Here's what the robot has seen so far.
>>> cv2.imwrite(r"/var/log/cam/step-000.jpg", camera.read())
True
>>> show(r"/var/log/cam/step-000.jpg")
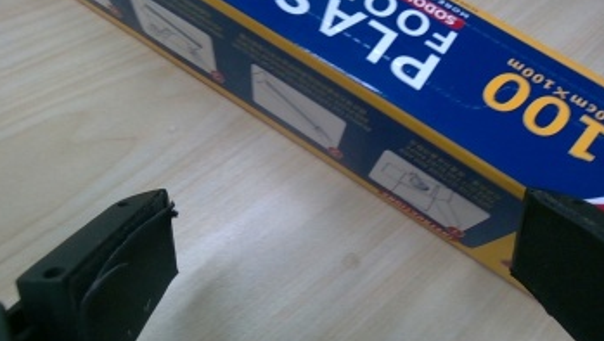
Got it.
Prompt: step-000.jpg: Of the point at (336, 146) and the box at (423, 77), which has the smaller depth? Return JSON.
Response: {"answer": "box at (423, 77)"}

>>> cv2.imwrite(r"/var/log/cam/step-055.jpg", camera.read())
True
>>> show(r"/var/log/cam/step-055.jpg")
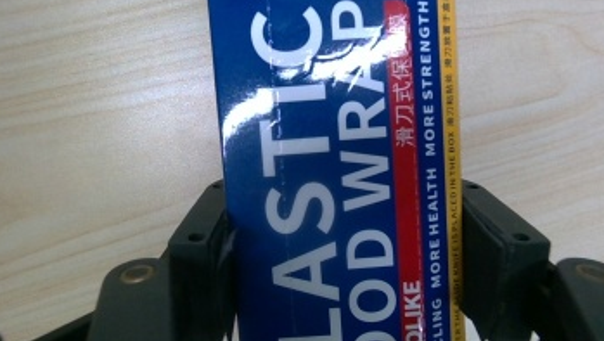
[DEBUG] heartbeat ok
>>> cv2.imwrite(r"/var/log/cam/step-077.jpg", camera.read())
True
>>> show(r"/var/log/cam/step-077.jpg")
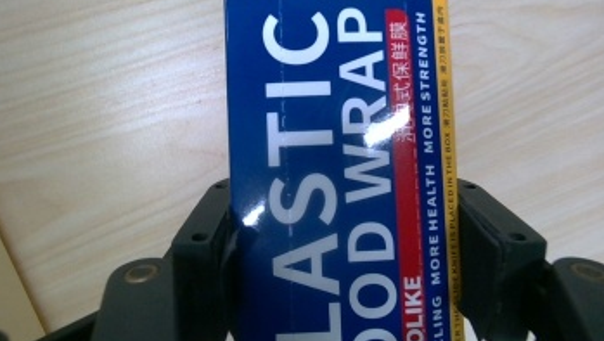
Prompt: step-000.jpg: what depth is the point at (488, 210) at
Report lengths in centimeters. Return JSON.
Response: {"answer_cm": 10.9}

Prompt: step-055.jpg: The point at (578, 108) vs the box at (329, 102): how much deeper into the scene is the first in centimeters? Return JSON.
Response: {"answer_cm": 6.2}

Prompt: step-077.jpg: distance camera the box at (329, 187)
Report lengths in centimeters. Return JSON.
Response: {"answer_cm": 8.5}

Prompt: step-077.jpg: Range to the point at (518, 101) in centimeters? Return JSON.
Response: {"answer_cm": 20.9}

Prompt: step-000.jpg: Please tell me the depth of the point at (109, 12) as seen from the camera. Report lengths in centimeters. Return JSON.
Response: {"answer_cm": 15.8}

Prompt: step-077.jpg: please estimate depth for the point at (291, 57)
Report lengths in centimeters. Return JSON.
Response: {"answer_cm": 8.9}

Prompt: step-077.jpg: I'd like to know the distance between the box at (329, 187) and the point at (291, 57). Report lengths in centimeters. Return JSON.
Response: {"answer_cm": 3.2}

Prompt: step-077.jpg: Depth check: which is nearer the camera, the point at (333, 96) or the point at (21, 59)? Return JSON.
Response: {"answer": "point at (333, 96)"}

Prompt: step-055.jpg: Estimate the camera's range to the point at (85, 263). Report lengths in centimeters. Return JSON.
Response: {"answer_cm": 12.9}

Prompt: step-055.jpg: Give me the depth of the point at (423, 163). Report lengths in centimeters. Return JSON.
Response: {"answer_cm": 8.1}

